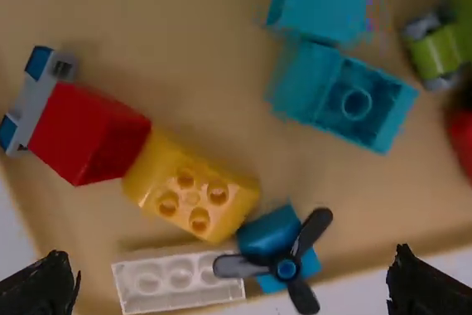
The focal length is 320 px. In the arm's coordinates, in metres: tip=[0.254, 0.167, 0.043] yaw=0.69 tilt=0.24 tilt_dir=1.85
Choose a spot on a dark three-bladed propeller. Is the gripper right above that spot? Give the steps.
Dark three-bladed propeller: at (286, 267)
Where the gripper would land: (217, 201)
Error right in the picture ≈ 0.032 m
Error up in the picture ≈ -0.033 m
Picture right, in the arm's axes = (cos(yaw), sin(yaw)) = (cos(0.69), sin(0.69)) = (0.771, 0.637)
Picture up, in the arm's axes = (-sin(yaw), cos(yaw)) = (-0.637, 0.771)
Move = error right * picture right + error up * picture up = 0.032 * (0.771, 0.637) + (-0.033) * (-0.637, 0.771) = (0.046, -0.005) m
Target = tip + move = (0.254, 0.167) + (0.046, -0.005) = (0.300, 0.162) m
Distance to move = sqrt(0.046^2 + (-0.005)^2) = 0.046 m
Lined up (within 0.02 m)? 0.046 >= 0.02, so no
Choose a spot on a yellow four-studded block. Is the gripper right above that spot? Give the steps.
Yellow four-studded block: at (191, 192)
Where the gripper would land: (217, 201)
Error right in the picture ≈ -0.011 m
Error up in the picture ≈ 0.004 m
Picture right, in the arm's axes = (cos(yaw), sin(yaw)) = (cos(0.69), sin(0.69)) = (0.771, 0.637)
Picture up, in the arm's axes = (-sin(yaw), cos(yaw)) = (-0.637, 0.771)
Move = error right * picture right + error up * picture up = -0.011 * (0.771, 0.637) + 0.004 * (-0.637, 0.771) = (-0.011, -0.004) m
Target = tip + move = (0.254, 0.167) + (-0.011, -0.004) = (0.243, 0.163) m
Distance to move = sqrt((-0.011)^2 + (-0.004)^2) = 0.012 m
Lined up (within 0.02 m)? 0.012 < 0.02, so yes
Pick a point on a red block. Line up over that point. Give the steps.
Red block: at (89, 135)
Where the gripper would land: (217, 201)
Error right in the picture ≈ -0.051 m
Error up in the picture ≈ 0.033 m
Picture right, in the arm's axes = (cos(yaw), sin(yaw)) = (cos(0.69), sin(0.69)) = (0.771, 0.637)
Picture up, in the arm's axes = (-sin(yaw), cos(yaw)) = (-0.637, 0.771)
Move = error right * picture right + error up * picture up = -0.051 * (0.771, 0.637) + 0.033 * (-0.637, 0.771) = (-0.060, -0.007) m
Target = tip + move = (0.254, 0.167) + (-0.060, -0.007) = (0.194, 0.160) m
Distance to move = sqrt((-0.060)^2 + (-0.007)^2) = 0.060 m
Lined up before the move (within 0.02 m)? 0.060 >= 0.02, so no
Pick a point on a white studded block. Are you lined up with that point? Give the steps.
White studded block: at (175, 283)
Where the gripper would land: (217, 201)
Error right in the picture ≈ -0.022 m
Error up in the picture ≈ -0.050 m
Picture right, in the arm's axes = (cos(yaw), sin(yaw)) = (cos(0.69), sin(0.69)) = (0.771, 0.637)
Picture up, in the arm's axes = (-sin(yaw), cos(yaw)) = (-0.637, 0.771)
Move = error right * picture right + error up * picture up = -0.022 * (0.771, 0.637) + (-0.050) * (-0.637, 0.771) = (0.015, -0.053) m
Target = tip + move = (0.254, 0.167) + (0.015, -0.053) = (0.269, 0.114) m
Distance to move = sqrt(0.015^2 + (-0.053)^2) = 0.055 m
Lined up (within 0.02 m)? 0.055 >= 0.02, so no
